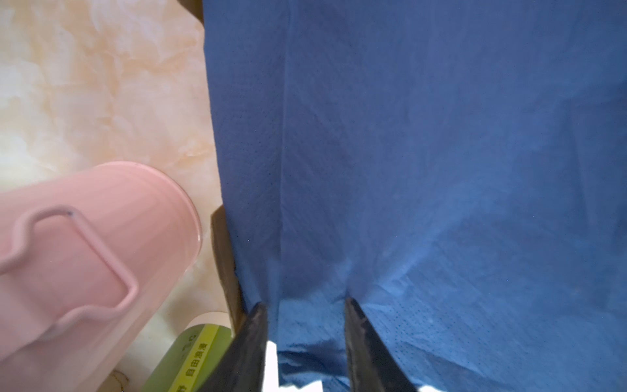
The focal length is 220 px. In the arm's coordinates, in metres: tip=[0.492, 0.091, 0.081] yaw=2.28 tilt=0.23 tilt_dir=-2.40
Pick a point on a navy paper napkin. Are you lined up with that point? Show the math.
Navy paper napkin: pixel (441, 153)
Going straight down, the gripper lands at: (307, 313)
Gap right in the image ≈ 0.052 m
Gap up in the image ≈ 0.065 m
Image right, in the arm's axes = (cos(yaw), sin(yaw)) = (cos(2.28), sin(2.28)) = (-0.651, 0.759)
Image up, in the arm's axes = (-sin(yaw), cos(yaw)) = (-0.759, -0.651)
Move = gap right × image right + gap up × image up = 0.052 × (-0.651, 0.759) + 0.065 × (-0.759, -0.651) = (-0.083, -0.003) m
Goal = tip + move = (0.492, 0.091) + (-0.083, -0.003) = (0.409, 0.088) m
Length of the move = √((-0.083)² + (-0.003)²) = 0.083 m
Lined up (within 0.02 m)? 0.083 ≥ 0.02, so no
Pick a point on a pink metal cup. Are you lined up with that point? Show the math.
Pink metal cup: pixel (84, 244)
Going straight down, the gripper lands at: (307, 313)
Gap right in the image ≈ -0.086 m
Gap up in the image ≈ 0.032 m
Image right, in the arm's axes = (cos(yaw), sin(yaw)) = (cos(2.28), sin(2.28)) = (-0.651, 0.759)
Image up, in the arm's axes = (-sin(yaw), cos(yaw)) = (-0.759, -0.651)
Move = gap right × image right + gap up × image up = -0.086 × (-0.651, 0.759) + 0.032 × (-0.759, -0.651) = (0.032, -0.086) m
Goal = tip + move = (0.492, 0.091) + (0.032, -0.086) = (0.524, 0.005) m
Length of the move = √(0.032² + (-0.086)²) = 0.092 m
Lined up (within 0.02 m)? 0.092 ≥ 0.02, so no
